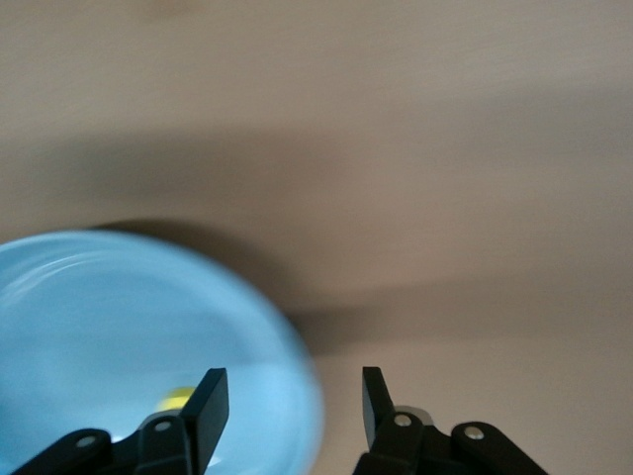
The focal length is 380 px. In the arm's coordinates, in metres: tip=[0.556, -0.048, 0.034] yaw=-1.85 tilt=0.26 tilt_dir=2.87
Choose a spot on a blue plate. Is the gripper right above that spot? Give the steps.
Blue plate: at (119, 327)
Where the gripper would land: (299, 331)
Error right in the picture ~ -0.094 m
Error up in the picture ~ 0.007 m
Picture right, in the arm's axes = (cos(yaw), sin(yaw)) = (cos(-1.85), sin(-1.85)) = (-0.276, -0.961)
Picture up, in the arm's axes = (-sin(yaw), cos(yaw)) = (0.961, -0.276)
Move = error right * picture right + error up * picture up = -0.094 * (-0.276, -0.961) + 0.007 * (0.961, -0.276) = (0.033, 0.088) m
New position = tip + move = (0.556, -0.048) + (0.033, 0.088) = (0.589, 0.040) m
Distance to move = sqrt(0.033**2 + 0.088**2) = 0.094 m
Lined up (within 0.02 m)? 0.094 >= 0.02, so no
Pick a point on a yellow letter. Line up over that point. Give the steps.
Yellow letter: at (176, 398)
Where the gripper would land: (299, 331)
Error right in the picture ~ -0.070 m
Error up in the picture ~ -0.039 m
Picture right, in the arm's axes = (cos(yaw), sin(yaw)) = (cos(-1.85), sin(-1.85)) = (-0.276, -0.961)
Picture up, in the arm's axes = (-sin(yaw), cos(yaw)) = (0.961, -0.276)
Move = error right * picture right + error up * picture up = -0.070 * (-0.276, -0.961) + (-0.039) * (0.961, -0.276) = (-0.018, 0.078) m
New position = tip + move = (0.556, -0.048) + (-0.018, 0.078) = (0.538, 0.030) m
Distance to move = sqrt((-0.018)**2 + 0.078**2) = 0.080 m
Lined up already (within 0.02 m)? 0.080 >= 0.02, so no
